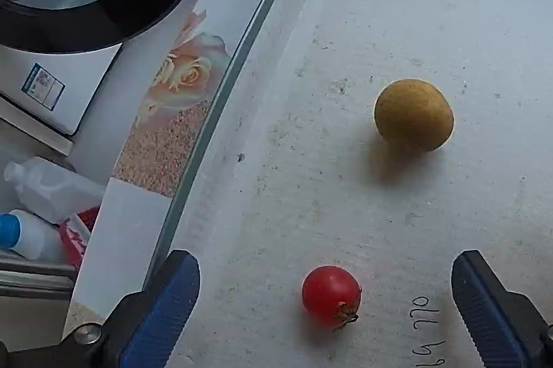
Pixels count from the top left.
Q: Is the tan round fruit at pixel (413, 116)'s pixel x-coordinate greater than half the image width?
A: yes
Q: If a flashlight at the small red tomato at pixel (330, 295) were aimed straight at the tan round fruit at pixel (413, 116), which way across the photo would its beam point, left or right?
A: right
